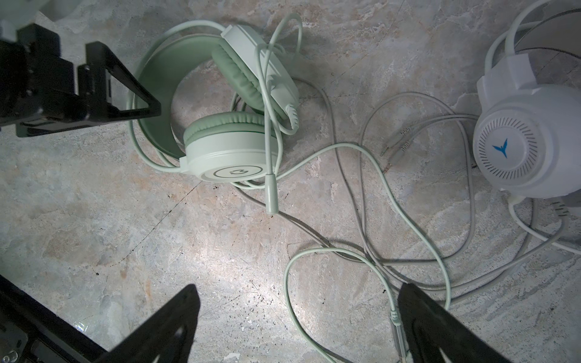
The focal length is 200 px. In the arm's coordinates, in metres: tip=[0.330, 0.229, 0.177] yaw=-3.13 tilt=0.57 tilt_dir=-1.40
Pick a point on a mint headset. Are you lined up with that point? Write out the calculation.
Mint headset: pixel (228, 154)
Where the gripper would land: (310, 234)
Offset right in the image ≈ -0.071 m
Offset up in the image ≈ 0.081 m
Image right, in the arm's axes = (cos(yaw), sin(yaw)) = (cos(-3.13), sin(-3.13)) = (-1.000, -0.012)
Image up, in the arm's axes = (-sin(yaw), cos(yaw)) = (0.012, -1.000)
Move = offset right × image right + offset up × image up = -0.071 × (-1.000, -0.012) + 0.081 × (0.012, -1.000) = (0.072, -0.080) m
Target = tip + move = (0.330, 0.229) + (0.072, -0.080) = (0.402, 0.149) m
Length of the move = √(0.072² + (-0.080)²) = 0.108 m
Lined up (within 0.02 m)? 0.108 ≥ 0.02, so no
